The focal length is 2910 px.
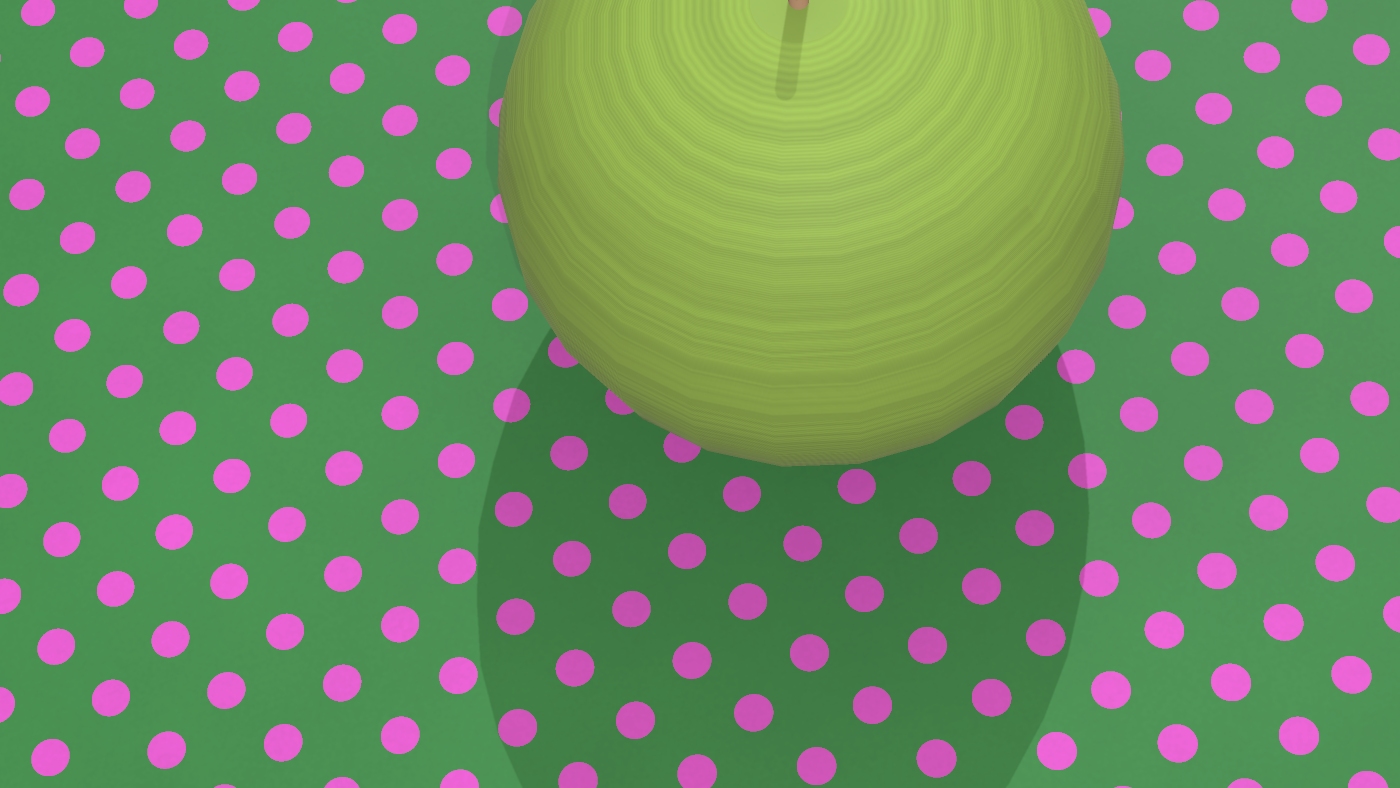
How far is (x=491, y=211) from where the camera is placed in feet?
1.385

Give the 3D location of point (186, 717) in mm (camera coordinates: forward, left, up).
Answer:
(393, 69, -44)

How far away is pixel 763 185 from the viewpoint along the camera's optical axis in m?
0.342

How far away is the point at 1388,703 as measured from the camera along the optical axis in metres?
0.382

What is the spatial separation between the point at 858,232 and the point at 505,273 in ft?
0.291

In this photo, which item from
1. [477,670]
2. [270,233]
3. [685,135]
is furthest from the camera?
[270,233]

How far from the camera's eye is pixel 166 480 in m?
0.408

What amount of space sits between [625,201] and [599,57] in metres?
0.018

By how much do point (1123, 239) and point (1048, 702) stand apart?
70mm

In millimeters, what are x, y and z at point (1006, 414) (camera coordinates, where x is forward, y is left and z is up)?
(403, -42, -3)

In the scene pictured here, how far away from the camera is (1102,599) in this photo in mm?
391

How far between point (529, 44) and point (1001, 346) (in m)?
0.070

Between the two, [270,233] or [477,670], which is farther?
[270,233]

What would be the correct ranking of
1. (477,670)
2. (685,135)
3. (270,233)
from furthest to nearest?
(270,233) > (477,670) > (685,135)

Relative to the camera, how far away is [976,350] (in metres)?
0.356

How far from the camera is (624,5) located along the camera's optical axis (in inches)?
13.88

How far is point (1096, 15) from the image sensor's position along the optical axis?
0.429 metres

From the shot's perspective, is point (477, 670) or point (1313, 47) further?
point (1313, 47)

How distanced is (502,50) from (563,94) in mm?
81

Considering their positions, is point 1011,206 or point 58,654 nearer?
point 1011,206

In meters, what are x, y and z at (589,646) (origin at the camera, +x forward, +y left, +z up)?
(0.393, 0.015, -0.034)

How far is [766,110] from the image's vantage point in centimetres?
34.2

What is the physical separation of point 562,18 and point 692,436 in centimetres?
5.5
